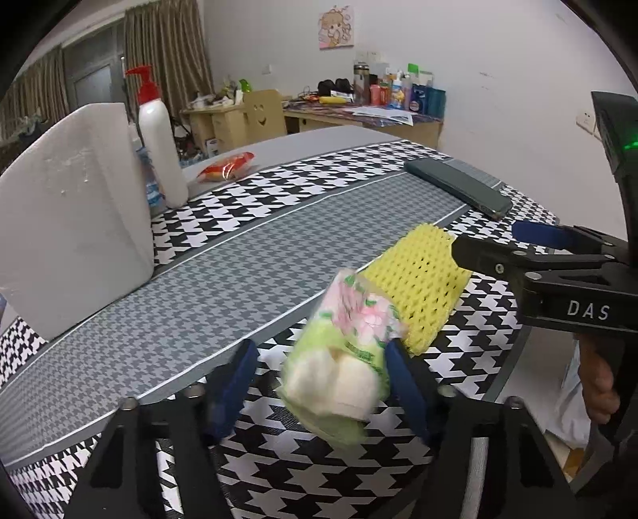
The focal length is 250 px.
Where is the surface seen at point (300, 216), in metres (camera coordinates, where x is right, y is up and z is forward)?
(-0.021, 0.060, 0.236)

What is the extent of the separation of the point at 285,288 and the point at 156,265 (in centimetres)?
13.3

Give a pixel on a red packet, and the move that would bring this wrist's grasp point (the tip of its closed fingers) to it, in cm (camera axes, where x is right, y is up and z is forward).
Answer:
[227,167], offset (-12.9, 18.7, 16.8)

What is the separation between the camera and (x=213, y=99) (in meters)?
1.99

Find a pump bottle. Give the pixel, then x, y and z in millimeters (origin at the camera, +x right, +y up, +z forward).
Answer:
(160, 147), at (-183, 149, 206)

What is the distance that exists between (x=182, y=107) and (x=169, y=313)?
370.4cm

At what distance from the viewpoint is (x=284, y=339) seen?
144 mm

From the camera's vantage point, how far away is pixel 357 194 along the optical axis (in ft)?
0.88

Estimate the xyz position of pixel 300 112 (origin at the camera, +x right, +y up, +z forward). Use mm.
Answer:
(-80, 629, 780)

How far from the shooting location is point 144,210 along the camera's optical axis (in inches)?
8.58

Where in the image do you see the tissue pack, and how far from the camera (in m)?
(347,359), 0.099 m

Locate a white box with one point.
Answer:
(68, 215)

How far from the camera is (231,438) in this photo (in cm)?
10.1

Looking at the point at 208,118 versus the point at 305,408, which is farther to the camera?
the point at 208,118

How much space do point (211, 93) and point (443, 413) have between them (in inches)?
152.35

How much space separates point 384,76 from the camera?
2.877 ft

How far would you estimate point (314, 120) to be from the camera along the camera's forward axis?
0.78m

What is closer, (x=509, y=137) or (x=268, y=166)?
(x=268, y=166)

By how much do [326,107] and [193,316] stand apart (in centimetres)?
97.6

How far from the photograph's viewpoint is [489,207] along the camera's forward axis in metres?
0.23

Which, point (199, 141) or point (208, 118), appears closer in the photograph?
point (208, 118)
